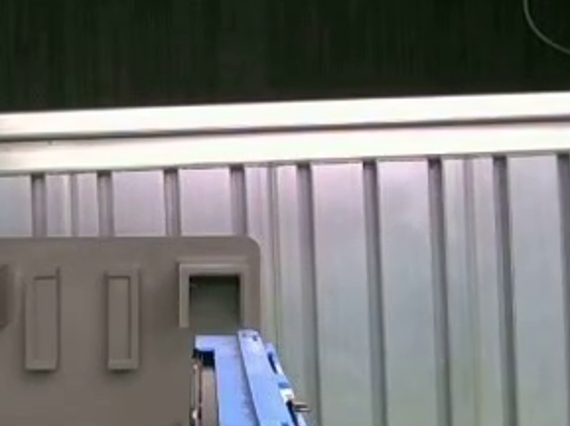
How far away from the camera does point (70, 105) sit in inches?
49.05

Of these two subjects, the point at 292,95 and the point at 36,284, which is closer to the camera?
the point at 36,284

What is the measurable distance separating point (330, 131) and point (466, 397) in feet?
0.595

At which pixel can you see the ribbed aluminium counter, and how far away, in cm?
(563, 346), 49.7 cm

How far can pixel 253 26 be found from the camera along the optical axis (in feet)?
4.205

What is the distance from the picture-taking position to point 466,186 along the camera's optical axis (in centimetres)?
48.7

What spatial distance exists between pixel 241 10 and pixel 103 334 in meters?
0.924

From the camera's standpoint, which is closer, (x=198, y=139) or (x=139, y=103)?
(x=198, y=139)

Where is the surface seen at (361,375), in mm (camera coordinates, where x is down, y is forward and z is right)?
(98, 482, 45)

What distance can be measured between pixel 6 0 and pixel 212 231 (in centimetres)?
93.7

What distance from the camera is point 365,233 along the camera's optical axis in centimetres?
48.0

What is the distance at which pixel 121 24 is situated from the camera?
4.112 ft

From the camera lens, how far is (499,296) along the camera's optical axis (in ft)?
1.611

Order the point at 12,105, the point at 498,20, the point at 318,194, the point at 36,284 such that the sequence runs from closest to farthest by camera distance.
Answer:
the point at 36,284
the point at 318,194
the point at 12,105
the point at 498,20

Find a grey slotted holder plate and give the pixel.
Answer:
[50,407]

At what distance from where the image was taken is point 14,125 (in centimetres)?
44.9

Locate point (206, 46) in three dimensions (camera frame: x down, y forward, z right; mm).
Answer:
(-275, 1272, -131)

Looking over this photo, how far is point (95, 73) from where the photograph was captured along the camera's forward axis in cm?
125.0

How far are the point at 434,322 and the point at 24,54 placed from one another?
965 mm
